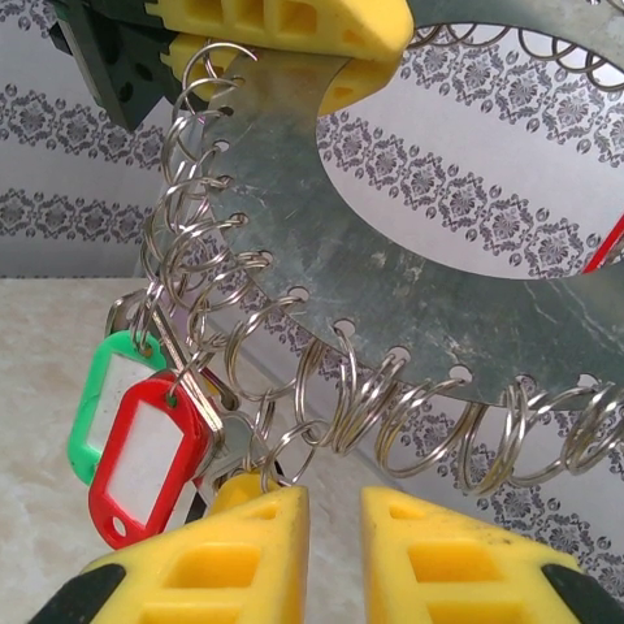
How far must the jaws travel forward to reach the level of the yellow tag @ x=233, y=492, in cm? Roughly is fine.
Close to 1 cm.
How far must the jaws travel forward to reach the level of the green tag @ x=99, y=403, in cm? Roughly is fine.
Close to 3 cm.
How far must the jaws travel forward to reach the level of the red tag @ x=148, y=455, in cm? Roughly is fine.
Close to 2 cm.
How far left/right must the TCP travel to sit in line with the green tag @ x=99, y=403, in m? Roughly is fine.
0.06 m to the left, roughly.
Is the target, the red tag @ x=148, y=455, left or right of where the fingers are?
Left.
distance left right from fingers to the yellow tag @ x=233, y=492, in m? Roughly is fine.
It comes to 0.02 m to the left.
